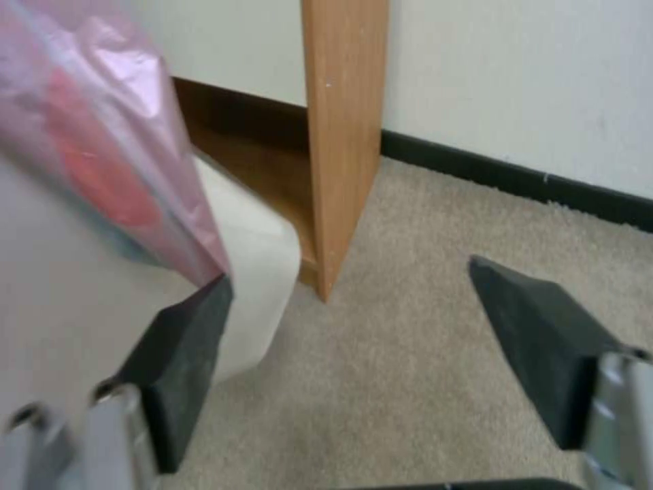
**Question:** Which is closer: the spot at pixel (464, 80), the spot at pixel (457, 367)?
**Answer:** The spot at pixel (457, 367), it seems.

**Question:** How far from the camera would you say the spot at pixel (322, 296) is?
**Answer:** 576 mm, roughly.

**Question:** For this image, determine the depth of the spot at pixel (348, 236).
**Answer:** That's 629 mm.

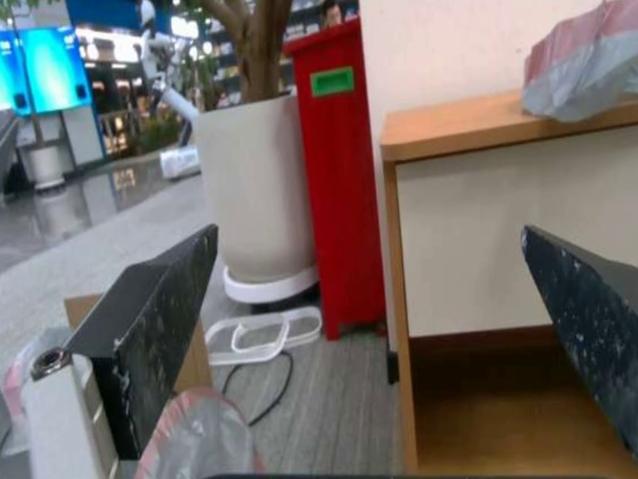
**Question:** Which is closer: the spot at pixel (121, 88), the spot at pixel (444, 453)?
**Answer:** The spot at pixel (444, 453), it seems.

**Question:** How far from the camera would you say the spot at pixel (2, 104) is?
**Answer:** 4208 mm, roughly.

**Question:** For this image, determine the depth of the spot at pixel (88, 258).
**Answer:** That's 1993 mm.

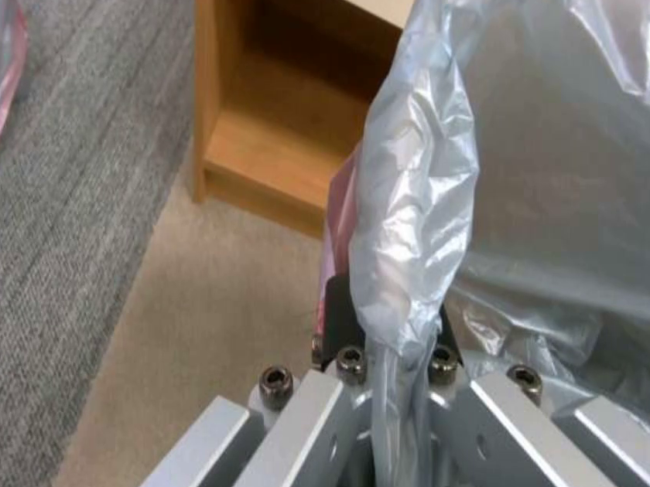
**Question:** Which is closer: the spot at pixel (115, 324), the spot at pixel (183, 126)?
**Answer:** The spot at pixel (115, 324), it seems.

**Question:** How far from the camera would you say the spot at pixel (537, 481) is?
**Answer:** 67 mm, roughly.

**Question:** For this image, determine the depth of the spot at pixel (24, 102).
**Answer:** That's 504 mm.

